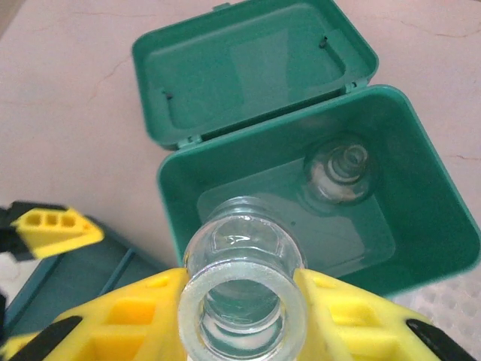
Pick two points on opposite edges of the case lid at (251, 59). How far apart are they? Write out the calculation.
True span ≈ 21.3 cm
Edges: (140, 96), (353, 27)
Span in the image = √((353 - 140)² + (96 - 27)²) = 224 px
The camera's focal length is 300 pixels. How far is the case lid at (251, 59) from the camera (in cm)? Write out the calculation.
Distance = focal length · true span / span in the image = 300 · 21.3 / 224 = 28.5 cm
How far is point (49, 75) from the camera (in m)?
0.42
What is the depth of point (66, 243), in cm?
25.5
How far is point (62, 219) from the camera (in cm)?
25.0
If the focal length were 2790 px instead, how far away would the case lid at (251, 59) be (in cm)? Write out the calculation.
Distance = focal length · true span / span in the image = 2790 · 21.3 / 224 = 265.3 cm
